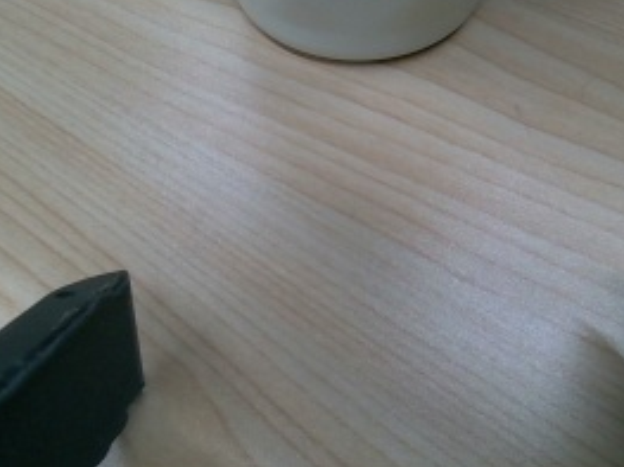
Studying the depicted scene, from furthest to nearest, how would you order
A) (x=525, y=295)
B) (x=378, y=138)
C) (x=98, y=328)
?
(x=378, y=138)
(x=525, y=295)
(x=98, y=328)

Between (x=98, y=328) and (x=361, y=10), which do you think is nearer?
(x=98, y=328)

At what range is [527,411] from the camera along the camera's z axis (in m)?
0.091

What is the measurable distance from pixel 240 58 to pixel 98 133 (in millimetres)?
41

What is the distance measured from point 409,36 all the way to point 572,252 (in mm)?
66

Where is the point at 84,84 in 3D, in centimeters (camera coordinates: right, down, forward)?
(-5.8, -3.8, 13.6)

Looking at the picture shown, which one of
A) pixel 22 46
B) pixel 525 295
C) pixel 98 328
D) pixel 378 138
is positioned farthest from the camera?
pixel 22 46

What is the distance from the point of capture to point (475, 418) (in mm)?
91

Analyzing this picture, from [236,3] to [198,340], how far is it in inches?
3.84

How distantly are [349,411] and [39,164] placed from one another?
3.57 inches

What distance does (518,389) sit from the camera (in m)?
0.093

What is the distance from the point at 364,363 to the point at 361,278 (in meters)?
0.018

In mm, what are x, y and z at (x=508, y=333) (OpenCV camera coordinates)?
(39, 20, 98)

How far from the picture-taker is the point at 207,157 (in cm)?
12.3

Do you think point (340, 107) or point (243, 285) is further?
point (340, 107)

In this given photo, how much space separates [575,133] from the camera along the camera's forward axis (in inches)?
4.75

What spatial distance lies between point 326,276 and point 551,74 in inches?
3.17

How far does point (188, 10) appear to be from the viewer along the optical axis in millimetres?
147

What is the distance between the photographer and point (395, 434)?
91 millimetres

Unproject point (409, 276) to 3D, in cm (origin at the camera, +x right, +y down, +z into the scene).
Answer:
(2.0, 0.9, 10.6)

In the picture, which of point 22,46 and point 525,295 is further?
point 22,46

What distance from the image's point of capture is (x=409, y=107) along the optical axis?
127mm

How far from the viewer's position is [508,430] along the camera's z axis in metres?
0.090
